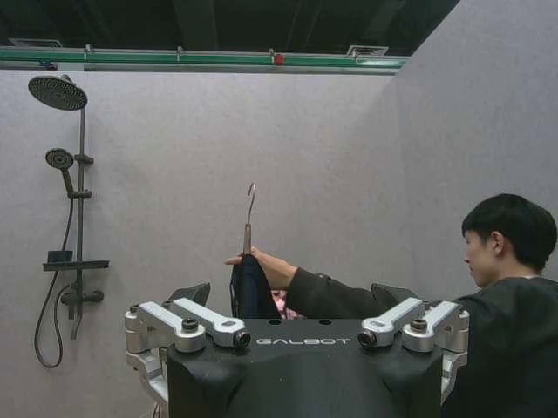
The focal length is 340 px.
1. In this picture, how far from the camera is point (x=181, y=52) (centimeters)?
Somewhere near 350.9 centimeters.
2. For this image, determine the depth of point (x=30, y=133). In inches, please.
71.5 inches from the camera.
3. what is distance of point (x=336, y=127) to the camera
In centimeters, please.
Depth: 204.1 centimeters.
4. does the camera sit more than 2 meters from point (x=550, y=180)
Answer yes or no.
no
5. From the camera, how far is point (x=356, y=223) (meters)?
I'd say 1.976 meters.
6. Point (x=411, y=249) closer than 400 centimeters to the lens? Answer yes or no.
yes
